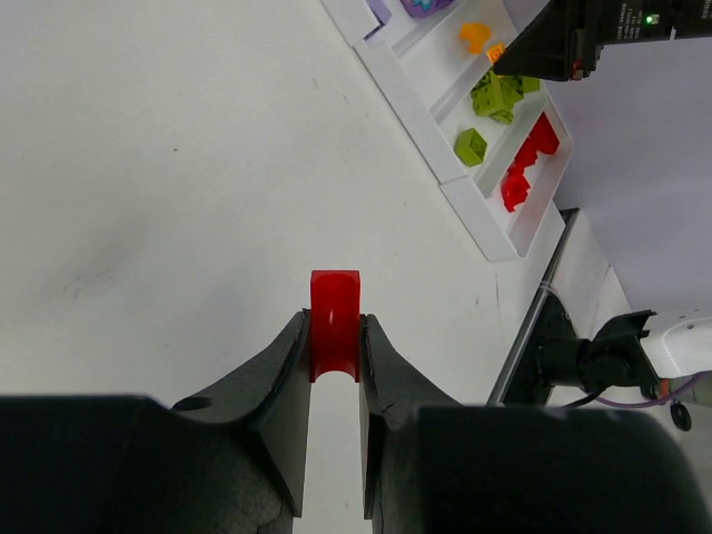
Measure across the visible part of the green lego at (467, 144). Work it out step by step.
Physical span ~ 4.3 cm
Edge pixels: (458, 135), (483, 160)
Span in pixels = sqrt((483 - 458)**2 + (160 - 135)**2) = 35 px
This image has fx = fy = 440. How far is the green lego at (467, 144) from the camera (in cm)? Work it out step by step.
Distance = focal length * physical span / span in pixels = 440 * 4.3 / 35 = 54.1 cm
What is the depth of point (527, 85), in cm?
59.3
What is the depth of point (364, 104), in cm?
44.5
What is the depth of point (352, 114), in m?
0.433
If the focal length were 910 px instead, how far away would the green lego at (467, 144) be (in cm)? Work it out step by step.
Distance = focal length * physical span / span in pixels = 910 * 4.3 / 35 = 111.8 cm
